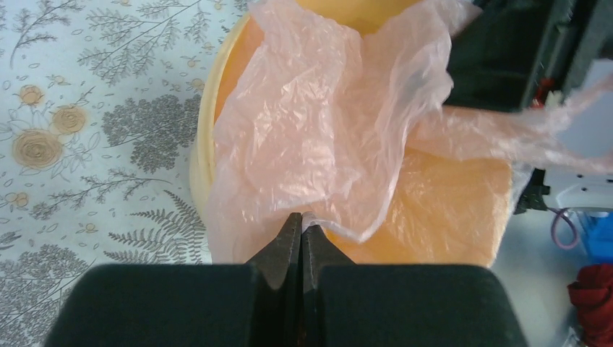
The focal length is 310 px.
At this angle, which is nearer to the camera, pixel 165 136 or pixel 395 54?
pixel 395 54

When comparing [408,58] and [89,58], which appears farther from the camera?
[89,58]

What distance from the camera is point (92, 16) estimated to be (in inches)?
13.40

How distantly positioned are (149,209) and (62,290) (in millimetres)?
112

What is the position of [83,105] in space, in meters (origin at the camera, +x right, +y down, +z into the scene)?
(-0.242, -0.077, 0.331)

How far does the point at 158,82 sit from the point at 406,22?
11.51 inches

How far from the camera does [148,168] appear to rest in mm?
354

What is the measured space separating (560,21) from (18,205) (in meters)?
0.456

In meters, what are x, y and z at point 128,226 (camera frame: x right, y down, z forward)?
(-0.199, 0.055, 0.341)

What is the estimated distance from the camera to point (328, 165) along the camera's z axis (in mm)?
169

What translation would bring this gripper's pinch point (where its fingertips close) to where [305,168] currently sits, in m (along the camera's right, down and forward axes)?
(0.001, -0.023, 0.014)

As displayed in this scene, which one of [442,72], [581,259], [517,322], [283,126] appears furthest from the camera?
[581,259]

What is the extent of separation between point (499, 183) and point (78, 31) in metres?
0.440

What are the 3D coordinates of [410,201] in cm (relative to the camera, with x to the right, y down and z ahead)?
(8.2, 2.0, 25.0)

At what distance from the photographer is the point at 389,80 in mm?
196

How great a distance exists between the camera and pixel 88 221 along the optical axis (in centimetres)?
32.6

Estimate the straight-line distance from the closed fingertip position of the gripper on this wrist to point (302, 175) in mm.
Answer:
23

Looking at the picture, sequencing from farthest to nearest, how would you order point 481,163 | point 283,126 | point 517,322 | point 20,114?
point 20,114
point 481,163
point 283,126
point 517,322

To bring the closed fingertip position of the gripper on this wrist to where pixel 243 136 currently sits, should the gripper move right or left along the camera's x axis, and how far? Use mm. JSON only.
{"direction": "left", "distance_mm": 30}

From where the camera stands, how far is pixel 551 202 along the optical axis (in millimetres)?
426

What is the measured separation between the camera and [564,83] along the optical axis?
0.179 meters

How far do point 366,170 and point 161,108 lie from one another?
28.8 cm

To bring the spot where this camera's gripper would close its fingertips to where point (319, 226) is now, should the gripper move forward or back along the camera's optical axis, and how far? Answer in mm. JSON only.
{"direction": "back", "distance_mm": 27}

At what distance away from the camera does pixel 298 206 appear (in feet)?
0.508

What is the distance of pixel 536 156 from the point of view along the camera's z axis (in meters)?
0.218

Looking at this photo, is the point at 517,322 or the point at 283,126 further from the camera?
the point at 283,126

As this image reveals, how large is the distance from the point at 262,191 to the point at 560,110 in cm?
19.9
